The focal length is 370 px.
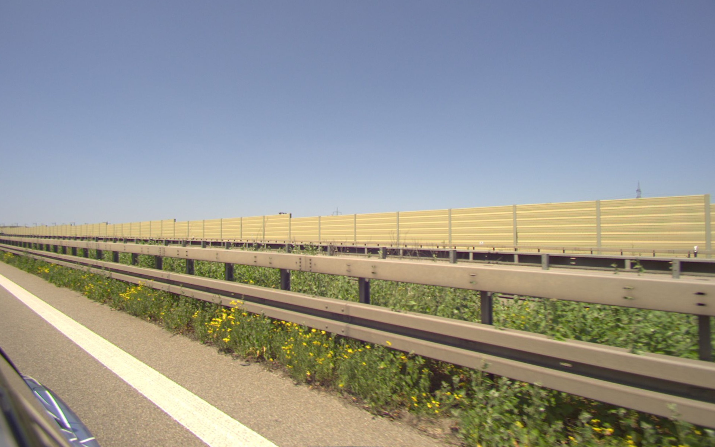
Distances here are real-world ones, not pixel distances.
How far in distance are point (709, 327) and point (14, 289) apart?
1315cm

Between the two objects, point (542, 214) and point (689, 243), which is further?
point (542, 214)

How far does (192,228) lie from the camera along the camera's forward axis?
5808 centimetres

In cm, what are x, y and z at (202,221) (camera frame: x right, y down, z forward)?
(-2266, -7, 5611)

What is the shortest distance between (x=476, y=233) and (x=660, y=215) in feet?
35.5

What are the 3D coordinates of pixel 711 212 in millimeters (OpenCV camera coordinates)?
(19029, -522, 19684)

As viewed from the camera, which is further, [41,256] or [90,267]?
[41,256]

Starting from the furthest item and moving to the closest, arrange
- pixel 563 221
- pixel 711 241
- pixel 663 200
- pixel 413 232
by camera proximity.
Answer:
pixel 413 232, pixel 563 221, pixel 663 200, pixel 711 241

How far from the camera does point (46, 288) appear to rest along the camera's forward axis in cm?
953

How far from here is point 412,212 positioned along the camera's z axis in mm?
31897

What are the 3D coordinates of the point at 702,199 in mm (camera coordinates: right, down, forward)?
(18835, -1200, 19982)

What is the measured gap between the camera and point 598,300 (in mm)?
2395

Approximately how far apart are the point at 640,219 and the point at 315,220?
2757 centimetres

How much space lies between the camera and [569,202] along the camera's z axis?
79.0ft

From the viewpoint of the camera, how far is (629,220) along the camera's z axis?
22017mm

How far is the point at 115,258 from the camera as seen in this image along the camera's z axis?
10.0 m

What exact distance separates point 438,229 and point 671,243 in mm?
14370

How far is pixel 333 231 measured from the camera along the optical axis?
3805 cm

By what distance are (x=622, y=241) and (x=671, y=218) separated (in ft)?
8.45

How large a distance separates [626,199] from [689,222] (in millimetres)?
3101

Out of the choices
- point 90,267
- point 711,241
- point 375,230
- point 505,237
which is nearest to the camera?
point 90,267

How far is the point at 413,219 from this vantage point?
3178 cm
